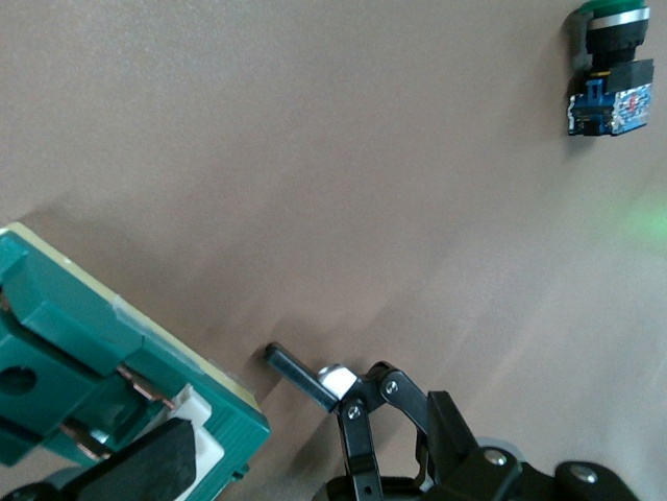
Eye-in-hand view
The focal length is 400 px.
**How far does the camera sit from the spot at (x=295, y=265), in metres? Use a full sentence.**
The spot at (x=295, y=265) is at a depth of 0.19 metres.

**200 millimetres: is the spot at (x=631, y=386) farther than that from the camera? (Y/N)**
Y.

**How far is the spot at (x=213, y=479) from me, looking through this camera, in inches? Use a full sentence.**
The spot at (x=213, y=479) sits 6 inches from the camera.

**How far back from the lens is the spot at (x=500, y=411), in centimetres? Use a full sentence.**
Along the camera's viewing axis, the spot at (x=500, y=411) is 29 centimetres out.

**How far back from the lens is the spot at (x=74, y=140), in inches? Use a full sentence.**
From where the picture was taken, the spot at (x=74, y=140) is about 5 inches away.

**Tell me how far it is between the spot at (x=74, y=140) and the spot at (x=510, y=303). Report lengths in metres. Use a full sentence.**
The straight-line distance between the spot at (x=74, y=140) and the spot at (x=510, y=303) is 0.25 metres.

